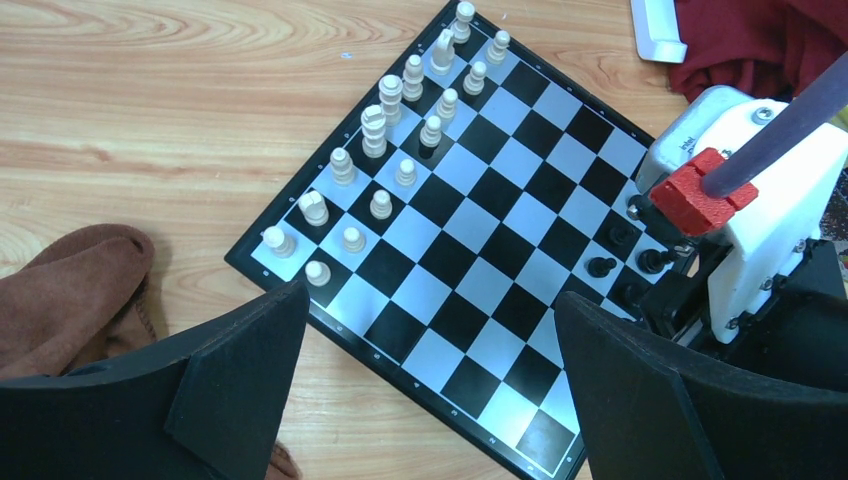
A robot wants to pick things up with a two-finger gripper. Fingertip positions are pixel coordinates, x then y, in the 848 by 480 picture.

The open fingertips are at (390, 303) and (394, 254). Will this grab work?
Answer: No

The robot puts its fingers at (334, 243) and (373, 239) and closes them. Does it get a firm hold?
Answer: Yes

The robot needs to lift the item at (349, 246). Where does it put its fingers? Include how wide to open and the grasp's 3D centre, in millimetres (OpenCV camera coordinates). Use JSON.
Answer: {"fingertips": [[351, 266], [356, 221]], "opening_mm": 32, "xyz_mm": [-54, -1, 300]}

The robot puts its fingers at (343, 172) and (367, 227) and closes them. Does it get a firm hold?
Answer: No

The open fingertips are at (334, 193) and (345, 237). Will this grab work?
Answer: No

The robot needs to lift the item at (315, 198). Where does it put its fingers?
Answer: [[306, 191], [328, 234]]

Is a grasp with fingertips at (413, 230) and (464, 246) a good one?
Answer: No

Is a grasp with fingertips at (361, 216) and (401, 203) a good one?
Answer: Yes

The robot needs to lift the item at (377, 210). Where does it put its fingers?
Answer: [[380, 229], [383, 185]]

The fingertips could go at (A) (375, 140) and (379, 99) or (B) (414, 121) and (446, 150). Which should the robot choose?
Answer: B

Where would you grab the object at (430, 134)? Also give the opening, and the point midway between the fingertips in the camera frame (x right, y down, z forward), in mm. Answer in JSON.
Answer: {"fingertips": [[409, 131], [451, 140]], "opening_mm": 32, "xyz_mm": [-1, -81, 322]}

